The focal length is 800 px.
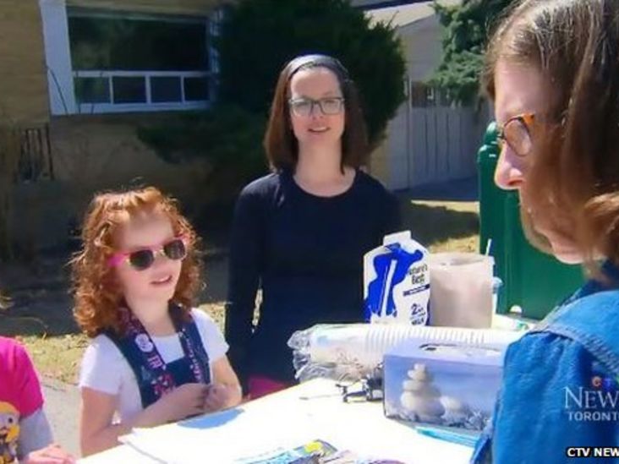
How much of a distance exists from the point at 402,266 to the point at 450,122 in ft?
48.2

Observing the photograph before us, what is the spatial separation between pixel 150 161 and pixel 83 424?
8.67m

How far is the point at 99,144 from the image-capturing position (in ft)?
32.1

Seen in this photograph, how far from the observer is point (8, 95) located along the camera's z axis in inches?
349

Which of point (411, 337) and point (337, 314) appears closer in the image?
point (411, 337)

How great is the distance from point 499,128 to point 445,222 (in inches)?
402

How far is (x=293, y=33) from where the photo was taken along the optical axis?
32.5 ft

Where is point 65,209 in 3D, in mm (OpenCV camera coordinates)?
(-2835, -265, 9156)

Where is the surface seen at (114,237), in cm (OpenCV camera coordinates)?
(-48, 1, 196)

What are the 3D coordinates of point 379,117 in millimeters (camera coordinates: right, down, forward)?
(927, -1519, 10613)

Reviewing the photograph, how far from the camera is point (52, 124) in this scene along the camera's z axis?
9.34 meters

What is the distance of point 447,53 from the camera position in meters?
12.2

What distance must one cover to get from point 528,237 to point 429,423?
0.78 meters

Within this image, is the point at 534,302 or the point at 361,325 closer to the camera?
the point at 361,325

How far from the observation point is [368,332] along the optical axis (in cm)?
188

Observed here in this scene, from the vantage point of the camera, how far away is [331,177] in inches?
97.4

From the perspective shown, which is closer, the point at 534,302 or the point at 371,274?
the point at 371,274

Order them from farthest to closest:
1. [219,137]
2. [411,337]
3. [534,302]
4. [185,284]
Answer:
[219,137] > [534,302] > [185,284] > [411,337]

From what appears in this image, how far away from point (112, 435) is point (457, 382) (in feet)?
2.67

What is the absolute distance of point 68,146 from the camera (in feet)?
31.0

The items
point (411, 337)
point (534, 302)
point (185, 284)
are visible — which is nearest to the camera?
point (411, 337)

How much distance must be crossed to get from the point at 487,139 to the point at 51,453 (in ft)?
6.28

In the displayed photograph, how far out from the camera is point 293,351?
2275mm
